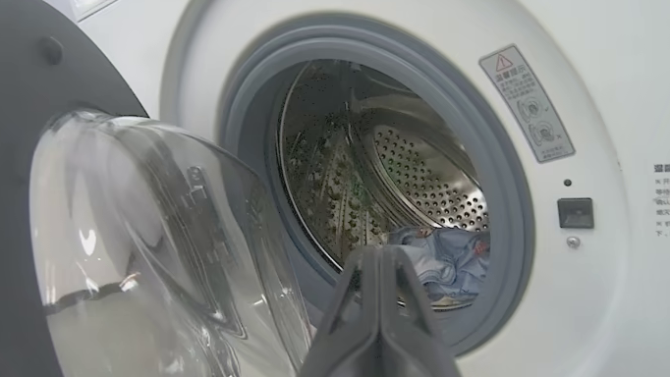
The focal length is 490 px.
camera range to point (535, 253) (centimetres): 34.7
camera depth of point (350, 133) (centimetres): 74.0
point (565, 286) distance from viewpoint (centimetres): 34.1
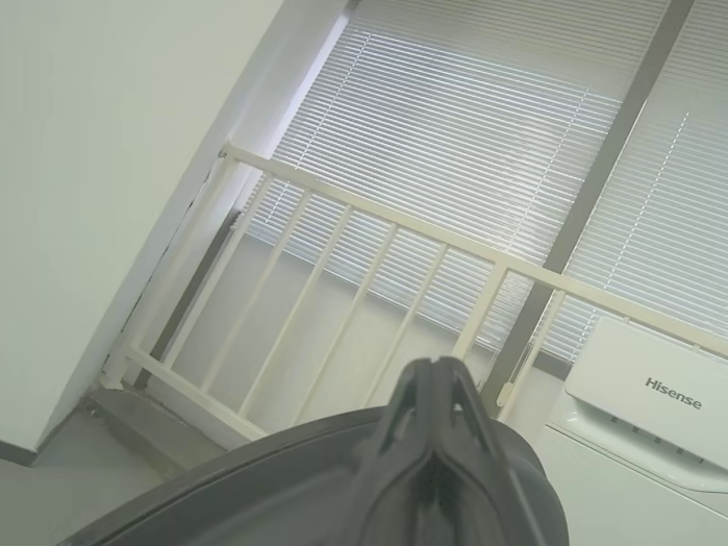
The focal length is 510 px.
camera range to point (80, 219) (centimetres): 135.8
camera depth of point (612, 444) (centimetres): 43.2
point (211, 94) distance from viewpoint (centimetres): 137.6
